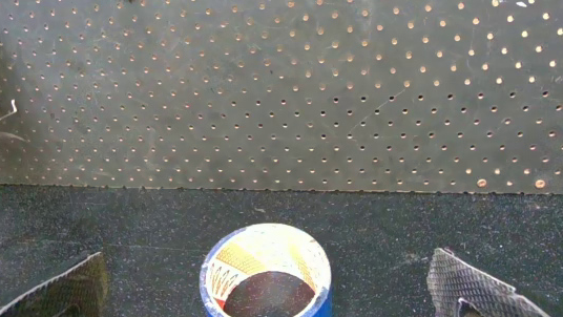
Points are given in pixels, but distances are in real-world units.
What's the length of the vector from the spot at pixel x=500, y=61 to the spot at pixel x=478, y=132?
0.065 metres

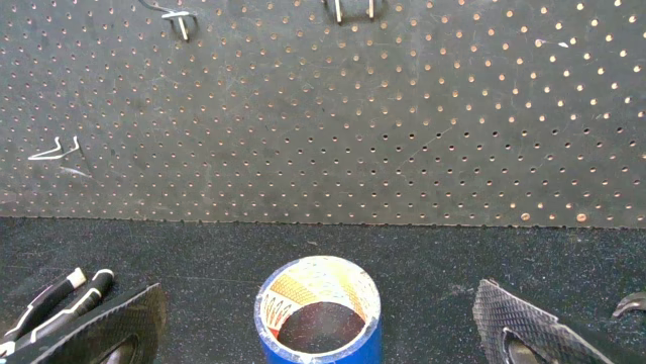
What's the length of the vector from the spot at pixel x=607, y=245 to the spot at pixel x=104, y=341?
0.398 metres

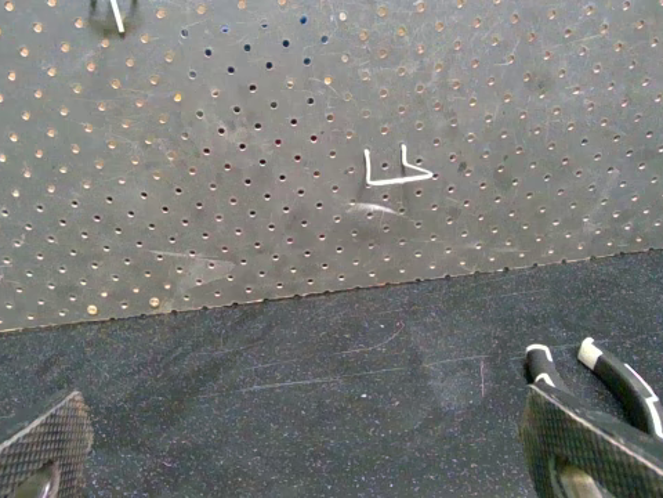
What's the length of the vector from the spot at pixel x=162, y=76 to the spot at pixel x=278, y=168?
0.100 metres

